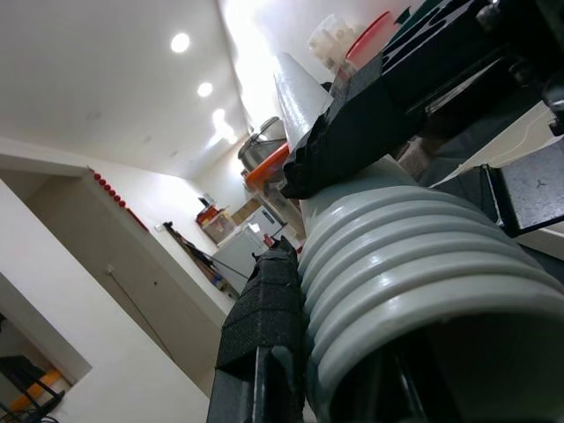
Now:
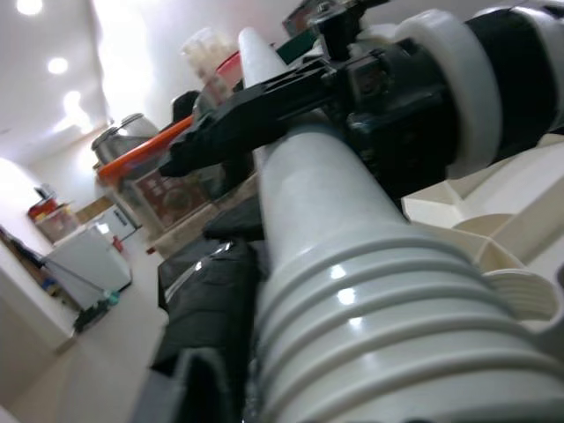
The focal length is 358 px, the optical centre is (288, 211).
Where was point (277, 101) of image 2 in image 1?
moved
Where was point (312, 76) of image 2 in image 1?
moved
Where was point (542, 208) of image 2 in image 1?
out of view
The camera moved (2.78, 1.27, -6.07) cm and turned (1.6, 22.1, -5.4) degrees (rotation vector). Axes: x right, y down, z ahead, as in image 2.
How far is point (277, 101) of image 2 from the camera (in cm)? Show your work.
Same point in image 1: it moved, so can't triangulate
Estimated depth ≈ 13.2 cm
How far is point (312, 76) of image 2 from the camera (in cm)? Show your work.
Same point in image 1: it moved, so can't triangulate
Estimated depth ≈ 13.0 cm
